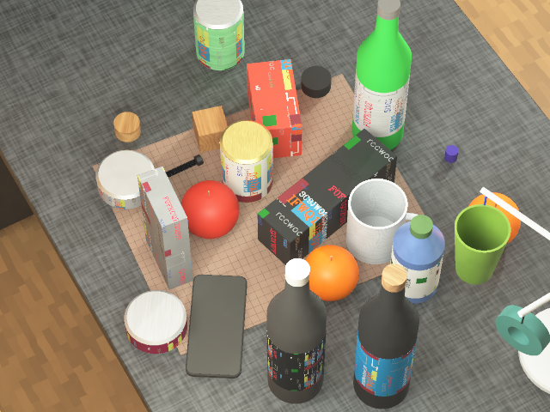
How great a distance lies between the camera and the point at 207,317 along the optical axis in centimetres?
226.6

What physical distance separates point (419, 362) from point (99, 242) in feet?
1.597

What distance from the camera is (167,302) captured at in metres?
2.248

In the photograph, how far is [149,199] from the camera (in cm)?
217.3

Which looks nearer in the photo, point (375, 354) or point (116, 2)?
point (375, 354)

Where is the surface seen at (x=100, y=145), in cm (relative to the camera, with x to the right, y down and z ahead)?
(-25.8, -9.0, 243.0)

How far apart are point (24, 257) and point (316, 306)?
1.287m

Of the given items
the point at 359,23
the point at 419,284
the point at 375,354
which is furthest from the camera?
the point at 359,23

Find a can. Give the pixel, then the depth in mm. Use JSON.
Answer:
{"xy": [247, 160], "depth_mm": 2281}

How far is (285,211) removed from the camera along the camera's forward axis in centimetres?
227.9

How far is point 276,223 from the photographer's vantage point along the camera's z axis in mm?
2269

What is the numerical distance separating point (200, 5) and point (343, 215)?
0.385 m

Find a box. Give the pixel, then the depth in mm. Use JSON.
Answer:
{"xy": [322, 197], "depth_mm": 2290}

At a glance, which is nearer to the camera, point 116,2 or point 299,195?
point 299,195

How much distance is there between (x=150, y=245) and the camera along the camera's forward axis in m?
2.314

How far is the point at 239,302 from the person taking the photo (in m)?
2.278

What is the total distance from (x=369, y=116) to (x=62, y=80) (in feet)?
1.591

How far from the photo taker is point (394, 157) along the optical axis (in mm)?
2326

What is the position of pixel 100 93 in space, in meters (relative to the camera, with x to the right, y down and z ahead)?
(-0.264, -0.169, 2.479)
